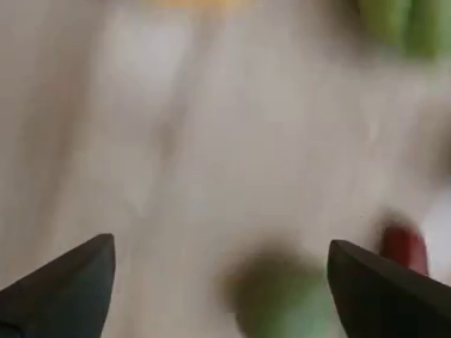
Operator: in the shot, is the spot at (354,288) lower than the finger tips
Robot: Yes
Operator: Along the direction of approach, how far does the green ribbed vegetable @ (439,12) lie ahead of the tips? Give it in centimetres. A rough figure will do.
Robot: 8 centimetres
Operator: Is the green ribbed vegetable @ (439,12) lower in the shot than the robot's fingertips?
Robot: No
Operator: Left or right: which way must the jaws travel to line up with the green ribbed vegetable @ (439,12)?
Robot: Right
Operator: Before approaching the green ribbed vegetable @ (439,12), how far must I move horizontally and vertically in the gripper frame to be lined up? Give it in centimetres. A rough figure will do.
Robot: Right by 9 centimetres / up by 7 centimetres
